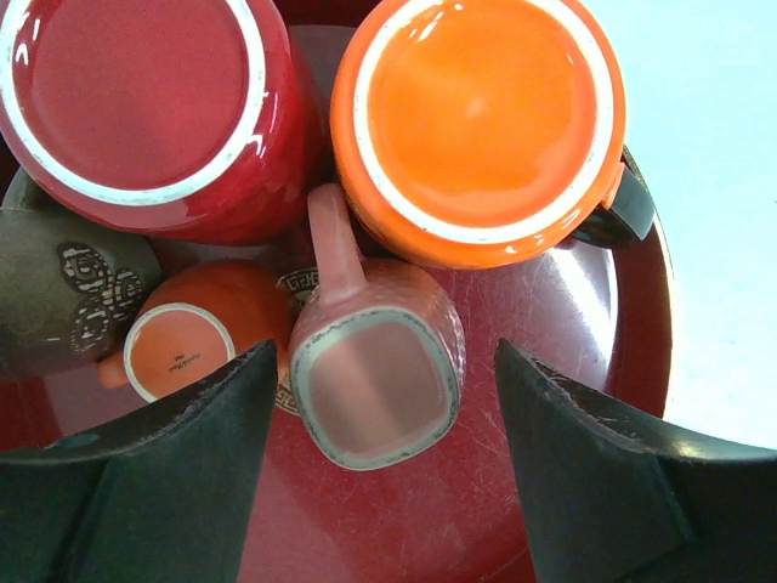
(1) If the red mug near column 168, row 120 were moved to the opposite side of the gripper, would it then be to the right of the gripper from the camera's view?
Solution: Yes
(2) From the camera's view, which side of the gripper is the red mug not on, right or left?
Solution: Right
